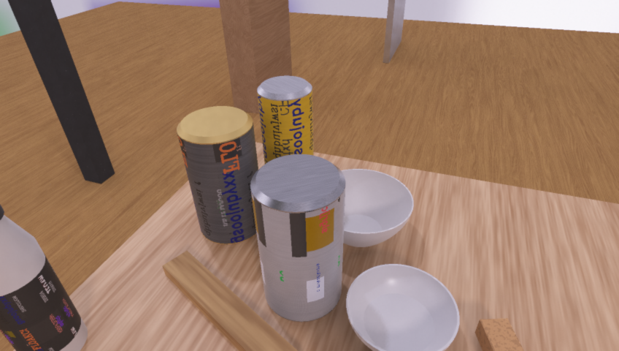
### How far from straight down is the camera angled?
55°

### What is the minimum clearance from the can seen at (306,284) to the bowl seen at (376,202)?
1 cm

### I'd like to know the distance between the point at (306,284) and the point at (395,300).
8 cm

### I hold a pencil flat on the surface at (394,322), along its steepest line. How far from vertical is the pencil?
90°

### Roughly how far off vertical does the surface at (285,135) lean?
0°

